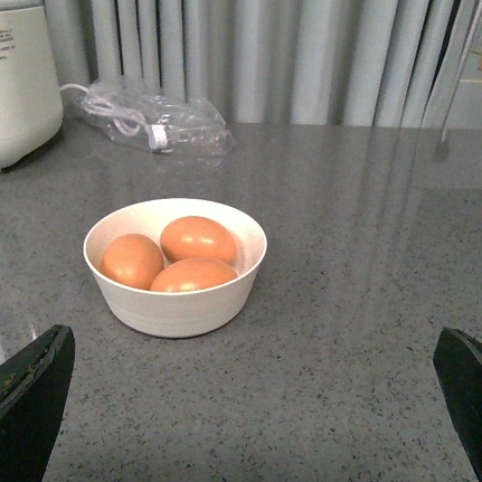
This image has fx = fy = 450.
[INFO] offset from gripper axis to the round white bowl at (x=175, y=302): left 2.9 cm and down 8.5 cm
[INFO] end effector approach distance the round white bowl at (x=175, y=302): 12.3 cm
